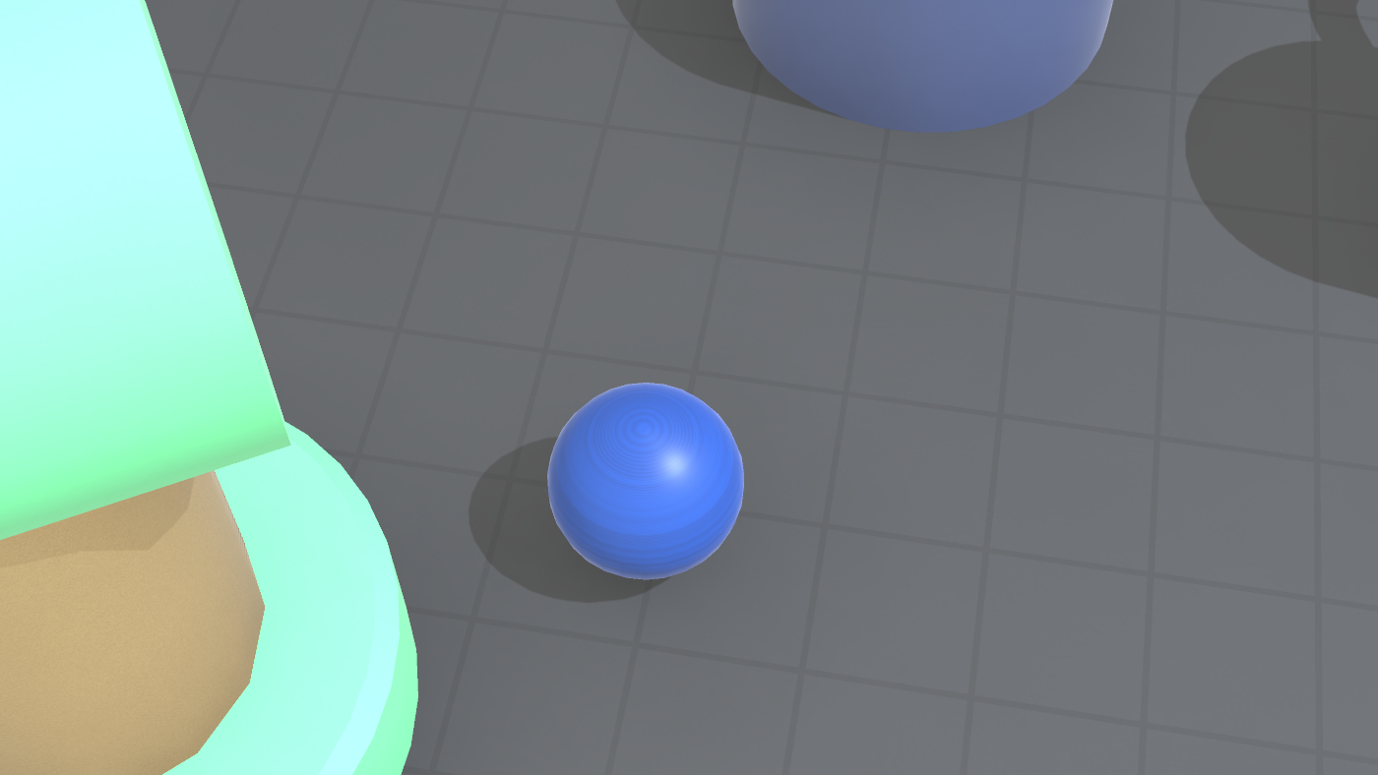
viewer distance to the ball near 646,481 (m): 0.362
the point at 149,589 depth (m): 0.294
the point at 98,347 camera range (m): 0.222
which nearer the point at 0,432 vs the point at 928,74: point at 0,432
